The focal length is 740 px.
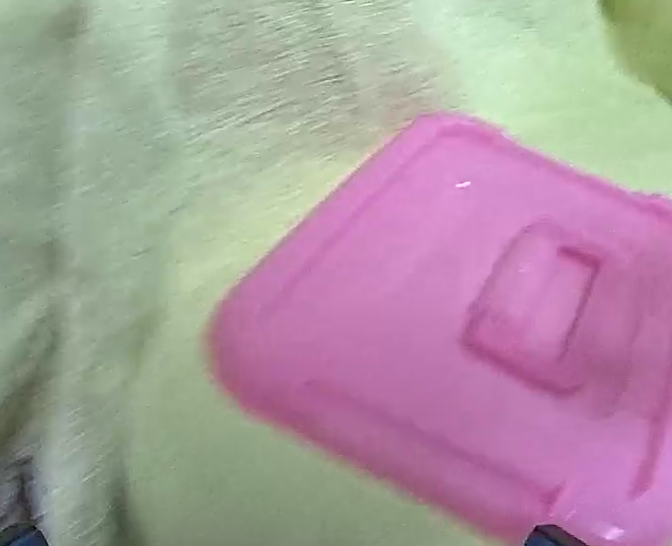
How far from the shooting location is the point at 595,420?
0.247 meters

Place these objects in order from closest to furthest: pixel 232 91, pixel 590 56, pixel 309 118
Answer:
pixel 232 91
pixel 309 118
pixel 590 56

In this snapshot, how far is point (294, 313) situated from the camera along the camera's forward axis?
25.9 cm

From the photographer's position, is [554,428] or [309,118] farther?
[309,118]

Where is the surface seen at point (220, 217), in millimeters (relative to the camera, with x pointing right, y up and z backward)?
(-46, 22, -291)

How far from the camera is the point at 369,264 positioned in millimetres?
288

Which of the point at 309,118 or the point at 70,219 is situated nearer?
the point at 70,219

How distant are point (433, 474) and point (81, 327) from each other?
11.5cm

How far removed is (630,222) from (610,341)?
0.094m

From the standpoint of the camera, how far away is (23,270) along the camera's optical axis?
225mm

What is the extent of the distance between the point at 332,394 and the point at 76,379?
81mm

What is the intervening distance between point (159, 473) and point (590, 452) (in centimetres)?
14.3

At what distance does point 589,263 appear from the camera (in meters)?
0.323

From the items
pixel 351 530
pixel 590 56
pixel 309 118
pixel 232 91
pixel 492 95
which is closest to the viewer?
pixel 351 530

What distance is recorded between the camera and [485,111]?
1.467 ft

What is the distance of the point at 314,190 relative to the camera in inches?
12.84

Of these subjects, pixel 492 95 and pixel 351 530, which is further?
pixel 492 95

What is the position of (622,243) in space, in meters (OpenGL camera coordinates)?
(0.138, 0.017, -0.338)

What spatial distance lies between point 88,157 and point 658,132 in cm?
46.8

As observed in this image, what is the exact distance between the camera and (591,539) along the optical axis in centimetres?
20.8

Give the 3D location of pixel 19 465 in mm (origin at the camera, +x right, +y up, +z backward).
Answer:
(-137, -81, -290)

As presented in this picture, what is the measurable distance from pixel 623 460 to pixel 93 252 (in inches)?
7.24

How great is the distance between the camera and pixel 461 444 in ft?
0.745
